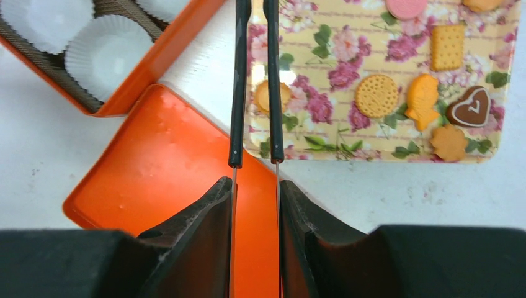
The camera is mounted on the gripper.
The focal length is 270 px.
Cropping away the half of the image without the square cracker, which half would be kept, left or right?
Answer:
right
To put the square cracker dead centre, is aiming the camera a bit more to the left the correct fix?
Answer:
no
If the centre marker had to be moved to sit on the floral tray near x=345, y=43, should the marker go right or left?
Answer:
right
To swap the orange lid and the brown heart, which way should someone at the camera slide the brown heart, left or right?
Answer:
left
Scanning this photo from top to bottom, which of the orange lid or the brown heart do you reach last?
Answer:
the orange lid
Looking through the camera, which side of the orange flower-shaped cookie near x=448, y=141 does the orange lid not sit on, left or right?
Answer:
right
